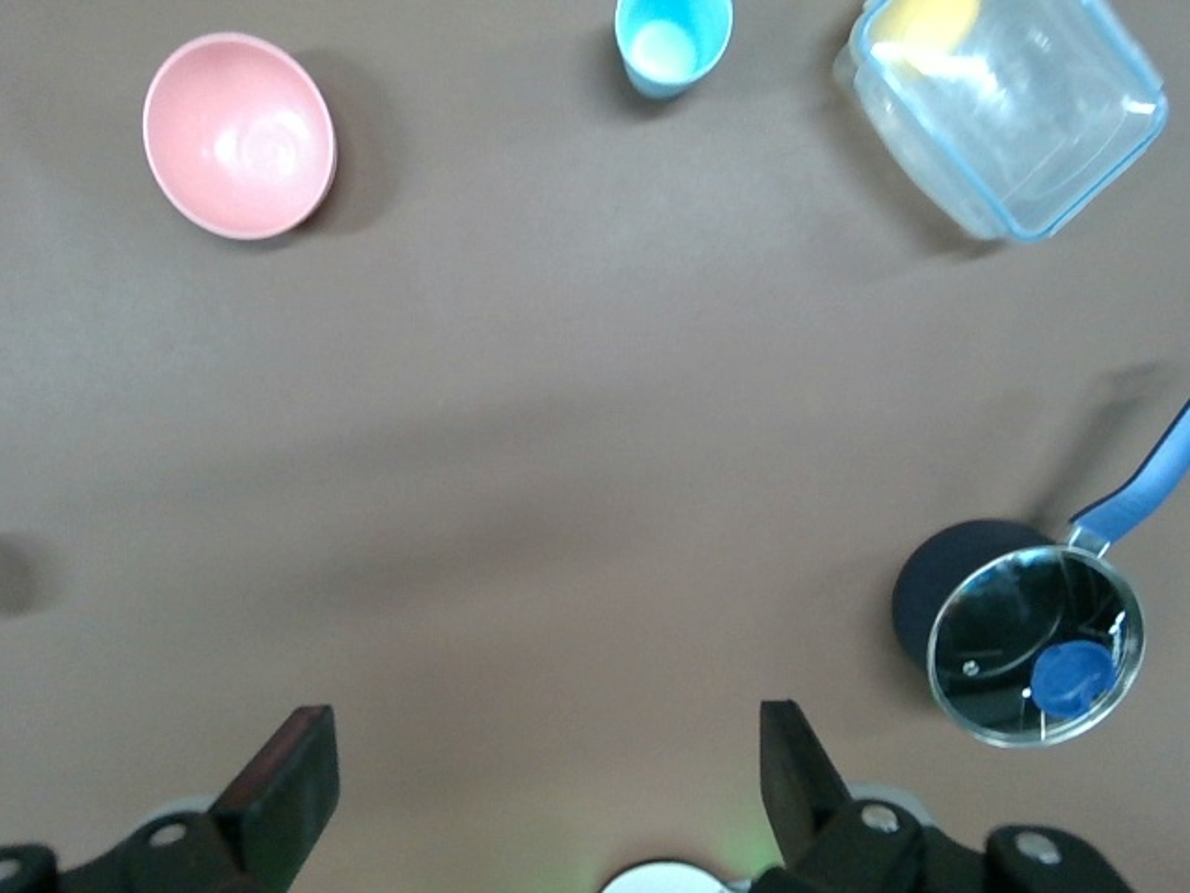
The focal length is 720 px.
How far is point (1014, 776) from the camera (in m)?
0.682
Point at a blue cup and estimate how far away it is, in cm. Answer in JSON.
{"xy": [672, 41], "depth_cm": 54.0}
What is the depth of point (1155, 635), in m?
0.648
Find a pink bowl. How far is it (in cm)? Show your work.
Location: (240, 134)
Edge pixels: (172, 204), (305, 71)
Size in pixels = sqrt((305 - 172)^2 + (204 - 71)^2) = 188 px
True size: about 13.6 cm
Depth = focal length * true size / size in pixels = 720 * 13.6 / 188 = 52.1 cm
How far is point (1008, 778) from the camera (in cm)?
68.2
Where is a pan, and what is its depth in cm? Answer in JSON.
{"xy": [1019, 633], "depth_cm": 59.9}
